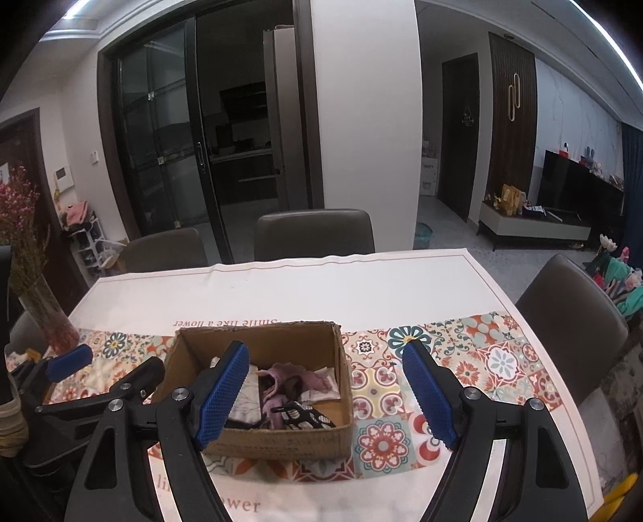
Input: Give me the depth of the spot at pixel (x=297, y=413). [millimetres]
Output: 275 millimetres.
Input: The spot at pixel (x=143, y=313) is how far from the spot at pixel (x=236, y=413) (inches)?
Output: 20.3 inches.
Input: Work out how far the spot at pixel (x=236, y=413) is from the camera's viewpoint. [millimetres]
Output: 267 millimetres.
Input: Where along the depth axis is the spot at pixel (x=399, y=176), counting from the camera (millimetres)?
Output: 1368 millimetres.
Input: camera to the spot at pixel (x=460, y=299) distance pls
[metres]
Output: 0.554 metres.
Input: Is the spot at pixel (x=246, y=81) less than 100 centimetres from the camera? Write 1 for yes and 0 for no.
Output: 0
